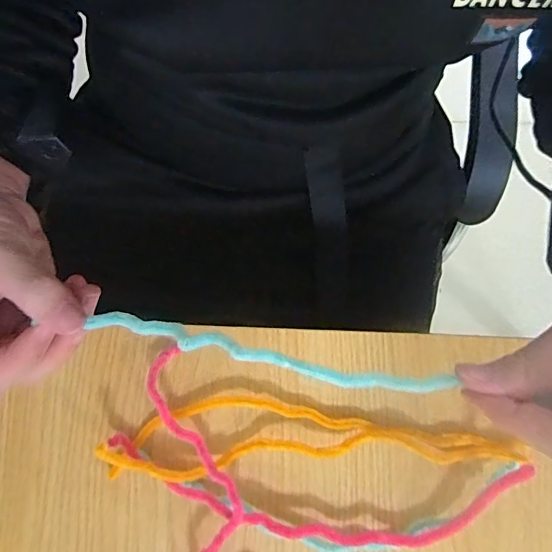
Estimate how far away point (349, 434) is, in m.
0.273
